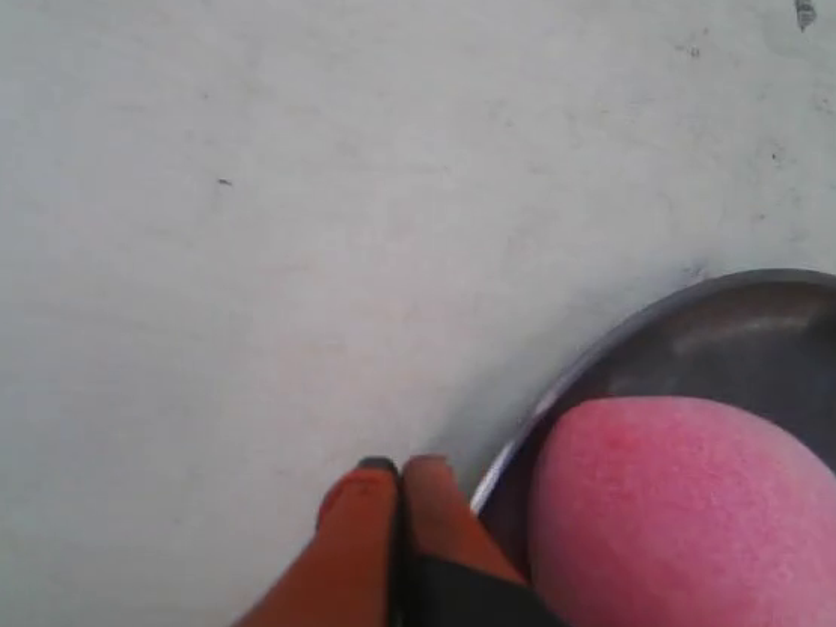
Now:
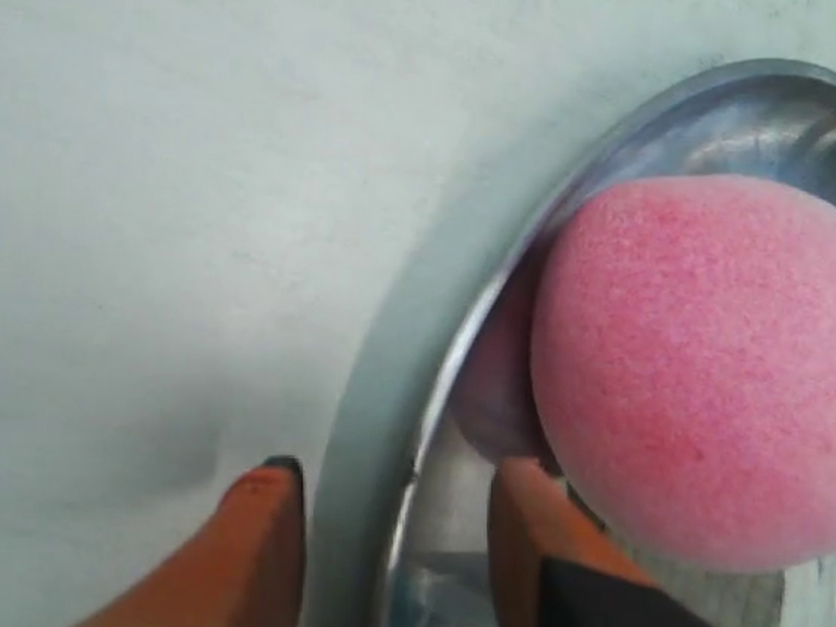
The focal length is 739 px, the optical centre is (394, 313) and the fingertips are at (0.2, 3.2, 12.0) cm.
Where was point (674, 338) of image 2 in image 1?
[617, 551]
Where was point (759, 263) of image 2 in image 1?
[685, 489]
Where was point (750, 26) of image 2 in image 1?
[734, 234]
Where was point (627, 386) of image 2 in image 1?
[583, 586]
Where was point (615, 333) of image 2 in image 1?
[574, 541]
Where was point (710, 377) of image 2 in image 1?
[643, 586]
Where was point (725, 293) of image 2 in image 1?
[657, 514]
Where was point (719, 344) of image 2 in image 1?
[651, 559]
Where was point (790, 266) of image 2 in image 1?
[710, 492]
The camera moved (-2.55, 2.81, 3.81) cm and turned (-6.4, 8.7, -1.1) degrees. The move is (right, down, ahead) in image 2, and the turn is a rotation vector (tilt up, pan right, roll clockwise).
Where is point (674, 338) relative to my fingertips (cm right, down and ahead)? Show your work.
In image 1: (617, 551)
Lens distortion: small
Without the rotation = (617, 551) rotated by (6.4, -8.7, 1.1) degrees = (491, 459)
Disparity in x = 491 - 674 = -183 px
Pixels from centre = 491 - 394 = 97 px
Depth = (focal length · move right - pixels from centre · move ahead) / disparity = (739 · (-2.55) - 97 · 3.81) / (-183) = (-1884.45 - 369.57) / (-183) = -2254.02 / (-183) = 12.3 cm
Right of the camera = (x - centre x) · depth / focal length = (674 - 394) · 12.3 / 739 = 4.7 cm
Down from the camera = (y - centre y) · depth / focal length = (338 - 313) · 12.3 / 739 = 0.4 cm
From the fingertips = (right, down, depth) - fingertips = (4.7, 0.4, 12.3) - (0.2, 3.2, 12.0) = (4.5, -2.8, 0.3) cm
Is that point where the fingertips would close? no
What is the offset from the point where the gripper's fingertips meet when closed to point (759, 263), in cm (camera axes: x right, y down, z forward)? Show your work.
In image 1: (685, 489)
Lens distortion: small
Without the rotation = (685, 489) rotated by (6.4, -8.7, 1.1) degrees = (555, 402)
Disparity in x = 555 - 759 = -204 px
Pixels from centre = 555 - 394 = 161 px
Depth = (focal length · move right - pixels from centre · move ahead) / disparity = (739 · (-2.55) - 161 · 3.81) / (-204) = (-1884.45 - 613.41) / (-204) = -2497.86 / (-204) = 12.2 cm
Right of the camera = (x - centre x) · depth / focal length = (759 - 394) · 12.2 / 739 = 6.0 cm
Down from the camera = (y - centre y) · depth / focal length = (263 - 313) · 12.2 / 739 = -0.8 cm
From the fingertips = (right, down, depth) - fingertips = (6.0, -0.8, 12.2) - (0.2, 3.2, 12.0) = (5.8, -4.0, 0.2) cm
Is that point where the fingertips would close? no
